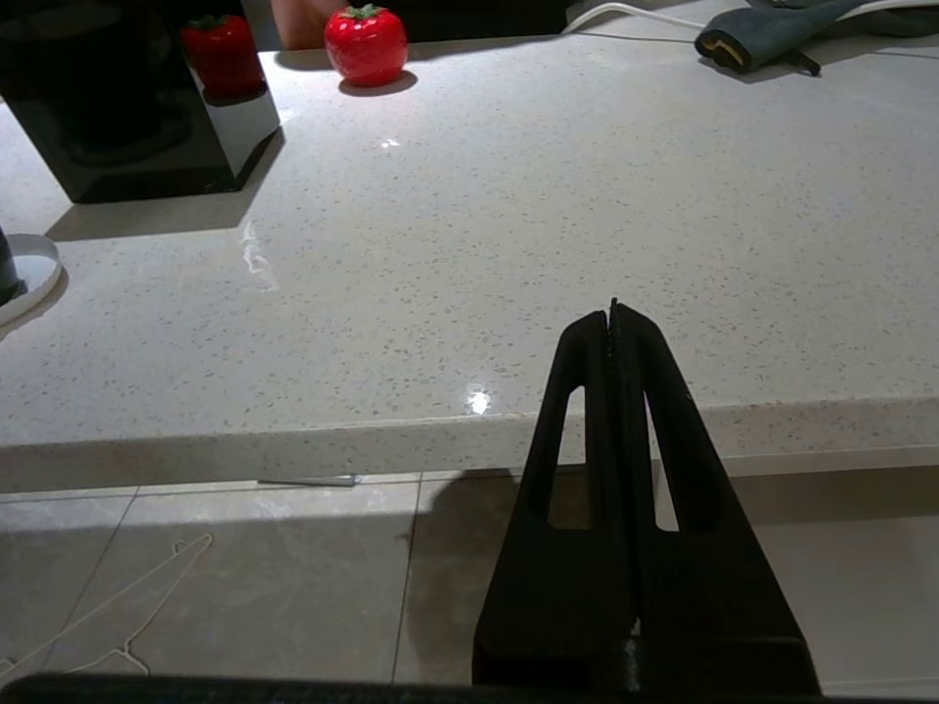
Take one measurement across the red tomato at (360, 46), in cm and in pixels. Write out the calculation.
Actual size ≈ 7.4 cm
Edge pixels: (328, 51), (406, 40)
Size in pixels = √((406 − 328)² + (51 − 40)²) = 79 px
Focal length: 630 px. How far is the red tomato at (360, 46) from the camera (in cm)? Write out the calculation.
Depth = focal length × actual size ÷ size in pixels = 630 × 7.4 ÷ 79 = 59.0 cm
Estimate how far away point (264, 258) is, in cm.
41.1
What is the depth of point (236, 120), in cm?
47.4
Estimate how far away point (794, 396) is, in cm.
30.3
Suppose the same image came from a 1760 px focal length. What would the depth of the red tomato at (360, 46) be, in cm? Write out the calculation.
Depth = focal length × actual size ÷ size in pixels = 1760 × 7.4 ÷ 79 = 164.9 cm
